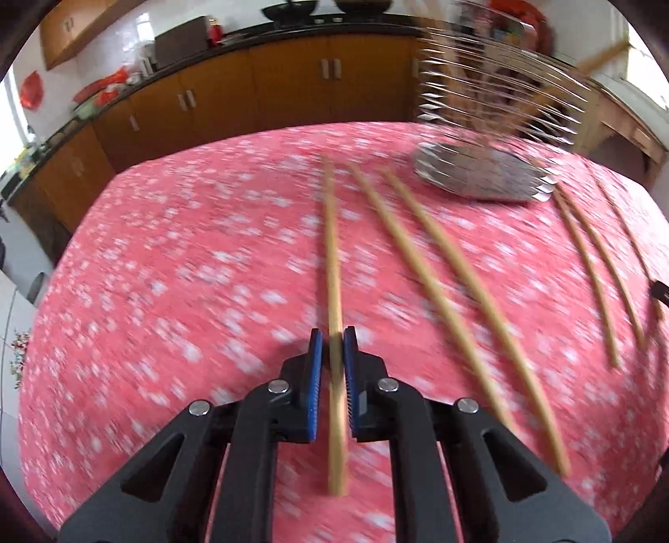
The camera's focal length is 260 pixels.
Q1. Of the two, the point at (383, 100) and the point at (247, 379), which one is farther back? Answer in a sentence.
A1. Of the two, the point at (383, 100) and the point at (247, 379), the farther is the point at (383, 100).

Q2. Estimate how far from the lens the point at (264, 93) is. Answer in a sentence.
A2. Along the camera's viewing axis, the point at (264, 93) is 996 millimeters out.

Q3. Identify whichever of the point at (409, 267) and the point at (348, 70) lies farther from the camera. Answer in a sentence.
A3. Given the point at (409, 267) and the point at (348, 70), the farther one from the lens is the point at (348, 70).

